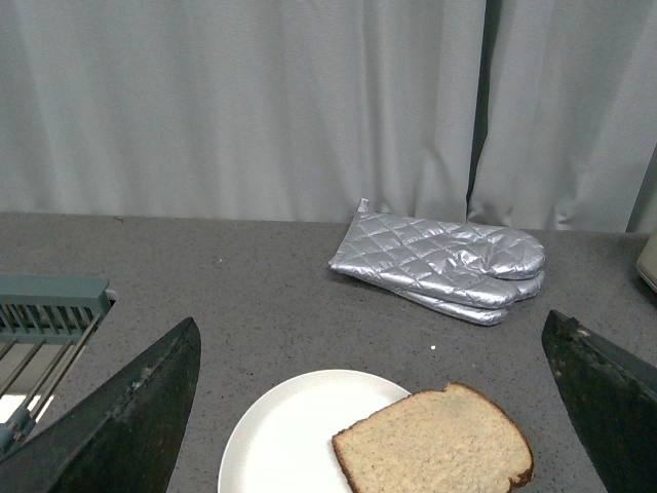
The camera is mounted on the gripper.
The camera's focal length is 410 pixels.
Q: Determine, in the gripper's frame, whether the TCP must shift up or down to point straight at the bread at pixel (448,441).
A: down
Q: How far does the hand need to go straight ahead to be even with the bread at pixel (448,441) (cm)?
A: 12.6 centimeters
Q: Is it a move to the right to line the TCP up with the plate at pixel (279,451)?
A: no
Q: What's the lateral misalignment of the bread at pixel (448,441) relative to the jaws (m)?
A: 0.085 meters right
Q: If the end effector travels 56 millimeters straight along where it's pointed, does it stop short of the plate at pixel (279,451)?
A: yes
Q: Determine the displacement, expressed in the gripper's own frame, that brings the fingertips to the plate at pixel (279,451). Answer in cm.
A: 5.1 centimeters left, 24.9 centimeters down, 13.4 centimeters forward
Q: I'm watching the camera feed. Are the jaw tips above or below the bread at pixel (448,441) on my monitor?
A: above
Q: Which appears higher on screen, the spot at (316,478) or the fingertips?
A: the fingertips
